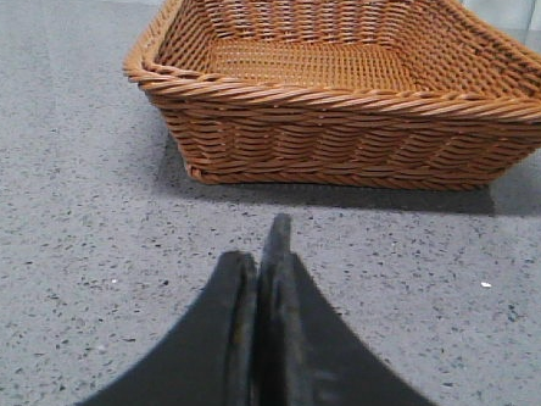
From the viewpoint of this photo, the brown wicker basket near column 350, row 77 is 484 mm away.
The distance from the camera to point column 217, row 323 is 89 mm.
Straight-line distance, point column 272, row 332 to the brown wicker basket near column 350, row 77: 411 mm.
The photo places point column 272, row 332 at a depth of 98 mm.
From the camera's viewpoint, the closer of point column 174, row 352 and point column 130, row 344 is point column 174, row 352.
Comparing point column 98, row 84 and point column 172, row 117, the more distant object is point column 98, row 84.
